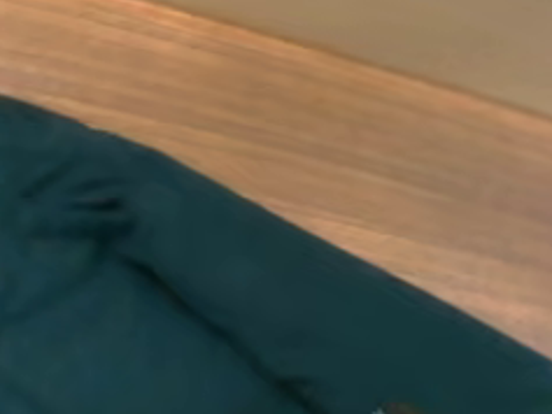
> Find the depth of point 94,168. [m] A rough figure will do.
0.43
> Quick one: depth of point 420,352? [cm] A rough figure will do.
48
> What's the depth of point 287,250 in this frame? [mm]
466
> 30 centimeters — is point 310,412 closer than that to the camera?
No
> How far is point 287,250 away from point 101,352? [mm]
131
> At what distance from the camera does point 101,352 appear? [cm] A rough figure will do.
40
